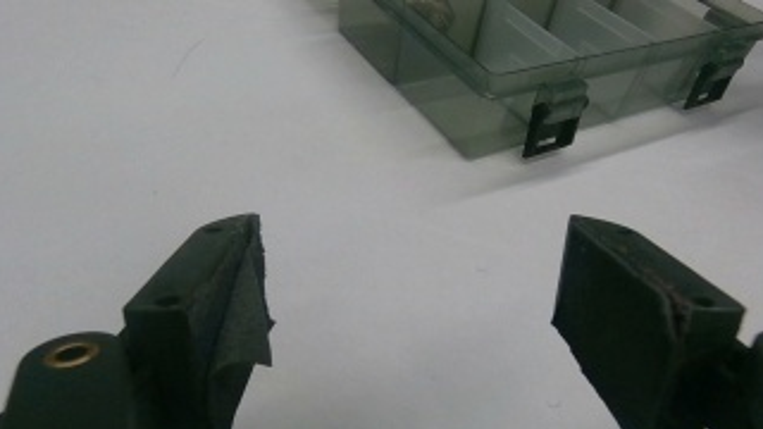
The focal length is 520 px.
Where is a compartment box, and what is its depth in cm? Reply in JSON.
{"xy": [535, 84], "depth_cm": 20.7}
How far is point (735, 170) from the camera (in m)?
0.253
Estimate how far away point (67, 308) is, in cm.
15.4
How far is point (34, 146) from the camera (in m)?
0.197
